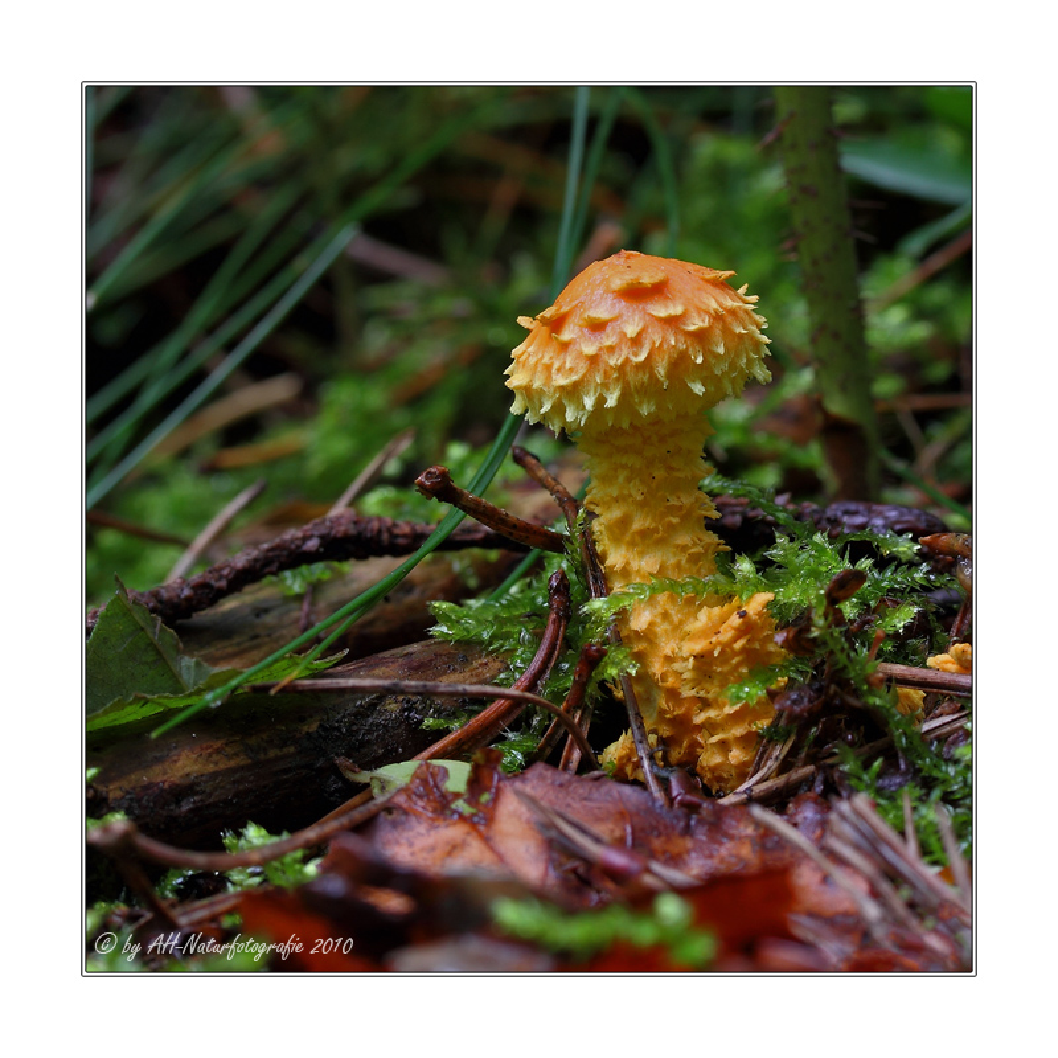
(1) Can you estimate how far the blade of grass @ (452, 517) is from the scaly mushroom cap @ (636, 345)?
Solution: 3.2 cm
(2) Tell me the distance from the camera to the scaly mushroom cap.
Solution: 12.5 cm
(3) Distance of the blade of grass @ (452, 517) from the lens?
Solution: 14.6 cm
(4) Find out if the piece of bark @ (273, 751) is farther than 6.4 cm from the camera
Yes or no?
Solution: Yes
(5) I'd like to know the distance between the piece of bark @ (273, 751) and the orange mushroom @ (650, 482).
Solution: 4.5 cm
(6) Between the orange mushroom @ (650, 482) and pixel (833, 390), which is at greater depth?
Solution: Pixel (833, 390)
